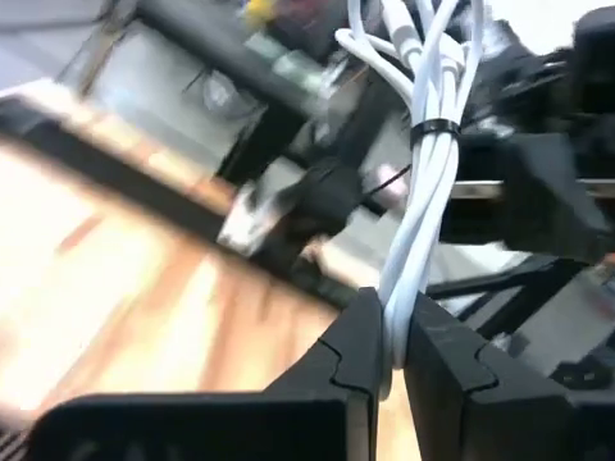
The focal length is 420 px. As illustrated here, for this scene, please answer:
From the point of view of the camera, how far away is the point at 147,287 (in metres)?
0.459

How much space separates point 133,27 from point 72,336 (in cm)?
68.3

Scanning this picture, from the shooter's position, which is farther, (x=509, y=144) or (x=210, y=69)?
(x=210, y=69)

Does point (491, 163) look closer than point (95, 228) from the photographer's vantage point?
Yes

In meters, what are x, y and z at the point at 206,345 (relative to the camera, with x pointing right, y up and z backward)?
(-0.103, -0.119, -0.442)

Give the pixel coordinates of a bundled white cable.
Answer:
(422, 167)

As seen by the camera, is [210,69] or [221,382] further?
[210,69]

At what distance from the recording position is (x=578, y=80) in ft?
0.621

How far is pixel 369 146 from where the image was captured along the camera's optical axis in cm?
53.5

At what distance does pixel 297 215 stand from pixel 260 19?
31.31 inches

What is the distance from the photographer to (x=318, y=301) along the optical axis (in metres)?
0.614

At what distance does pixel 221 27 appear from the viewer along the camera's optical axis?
960mm

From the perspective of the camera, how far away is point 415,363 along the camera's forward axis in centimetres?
8.0

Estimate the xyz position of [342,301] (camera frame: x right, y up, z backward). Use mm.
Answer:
(55, -108, -625)

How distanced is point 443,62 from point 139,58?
362.0cm

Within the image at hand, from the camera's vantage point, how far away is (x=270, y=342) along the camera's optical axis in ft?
1.634

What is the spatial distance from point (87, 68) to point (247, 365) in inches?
35.15

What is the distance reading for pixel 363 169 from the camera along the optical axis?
56.2 cm
